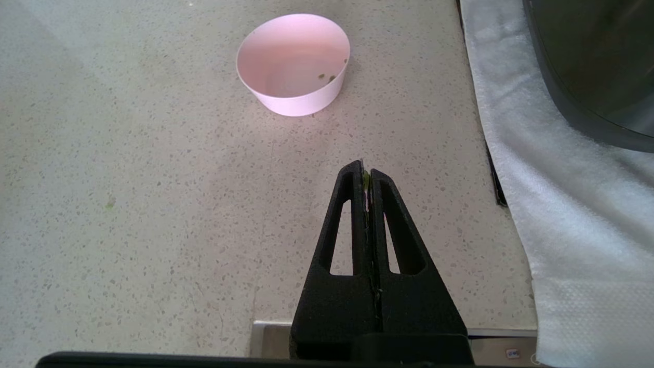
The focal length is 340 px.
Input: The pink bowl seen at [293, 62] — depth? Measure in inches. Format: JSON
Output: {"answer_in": 16.0}
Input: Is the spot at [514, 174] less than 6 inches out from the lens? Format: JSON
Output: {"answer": false}
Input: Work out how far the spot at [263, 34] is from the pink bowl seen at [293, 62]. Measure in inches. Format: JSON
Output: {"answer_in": 1.8}
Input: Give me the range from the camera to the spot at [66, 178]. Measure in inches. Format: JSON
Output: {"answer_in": 14.5}
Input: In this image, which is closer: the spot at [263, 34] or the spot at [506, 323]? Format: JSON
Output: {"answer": "spot at [506, 323]"}
